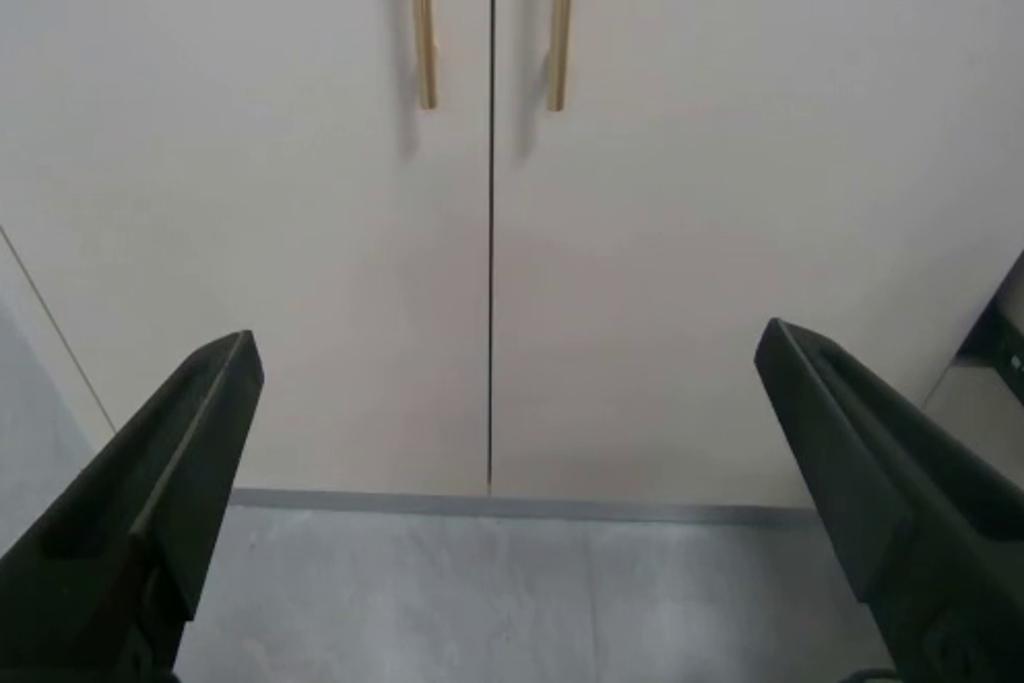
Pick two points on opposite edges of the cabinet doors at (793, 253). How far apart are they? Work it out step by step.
Actual size: about 41.6 cm
Opposite edges: (496, 253), (1018, 253)
Size in pixels = 1018 - 496 = 522 px
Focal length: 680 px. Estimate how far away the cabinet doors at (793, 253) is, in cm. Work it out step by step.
Depth = focal length * actual size / size in pixels = 680 * 41.6 / 522 = 54.2 cm
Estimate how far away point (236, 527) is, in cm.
92.8
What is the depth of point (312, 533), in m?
0.921
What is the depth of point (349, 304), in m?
0.610
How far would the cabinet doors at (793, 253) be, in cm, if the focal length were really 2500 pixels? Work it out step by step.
Depth = focal length * actual size / size in pixels = 2500 * 41.6 / 522 = 199.2 cm
